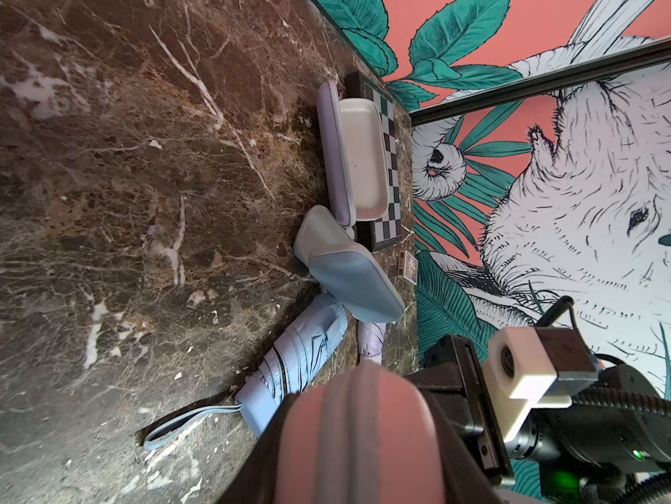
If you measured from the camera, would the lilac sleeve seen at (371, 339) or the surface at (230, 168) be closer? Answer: the surface at (230, 168)
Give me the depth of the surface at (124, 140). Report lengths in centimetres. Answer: approximately 21.6 centimetres
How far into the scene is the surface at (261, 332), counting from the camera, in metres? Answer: approximately 0.319 metres
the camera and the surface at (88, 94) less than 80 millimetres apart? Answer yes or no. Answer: no
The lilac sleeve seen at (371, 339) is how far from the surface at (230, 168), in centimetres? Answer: approximately 33.5 centimetres
